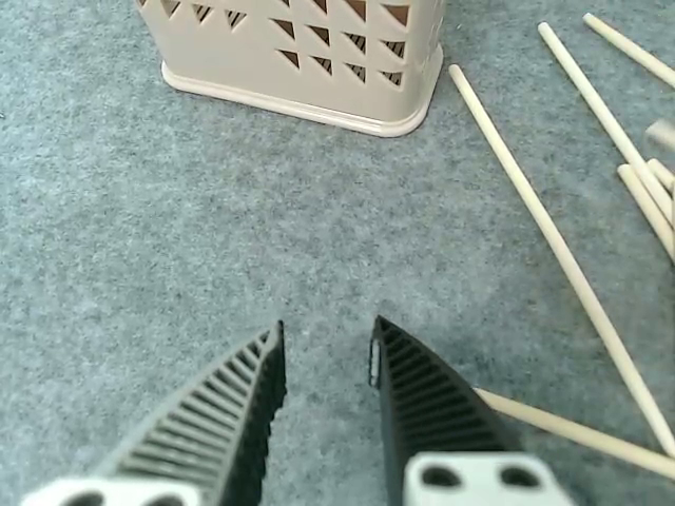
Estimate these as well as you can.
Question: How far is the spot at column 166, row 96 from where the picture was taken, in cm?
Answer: 25.4

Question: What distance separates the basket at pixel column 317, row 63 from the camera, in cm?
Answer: 21.4

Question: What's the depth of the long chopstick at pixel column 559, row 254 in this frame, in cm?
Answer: 19.8

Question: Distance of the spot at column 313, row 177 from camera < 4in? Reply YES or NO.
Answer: NO

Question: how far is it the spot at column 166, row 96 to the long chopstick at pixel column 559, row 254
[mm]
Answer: 209

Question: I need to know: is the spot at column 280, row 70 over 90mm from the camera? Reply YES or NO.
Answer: YES

